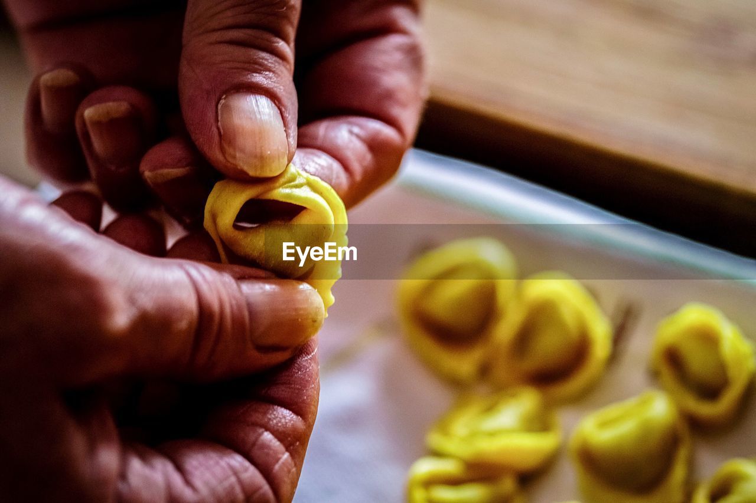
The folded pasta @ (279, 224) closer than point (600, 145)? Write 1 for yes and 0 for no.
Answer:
1
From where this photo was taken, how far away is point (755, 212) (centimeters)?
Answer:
26.1
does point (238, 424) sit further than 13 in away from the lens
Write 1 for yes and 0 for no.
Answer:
0
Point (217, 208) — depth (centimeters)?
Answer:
18.4
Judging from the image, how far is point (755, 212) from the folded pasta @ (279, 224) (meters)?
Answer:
0.138
